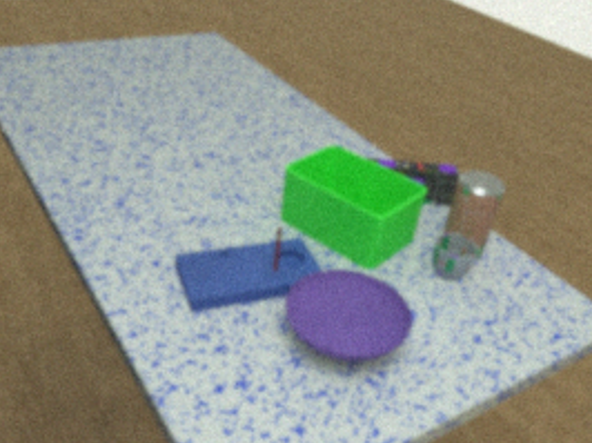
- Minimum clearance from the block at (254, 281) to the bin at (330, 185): 3.3 centimetres
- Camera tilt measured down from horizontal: 33 deg
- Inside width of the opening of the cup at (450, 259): 5.5 centimetres
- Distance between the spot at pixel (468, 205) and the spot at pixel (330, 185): 24.8 centimetres
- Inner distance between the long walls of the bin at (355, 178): 11.7 centimetres
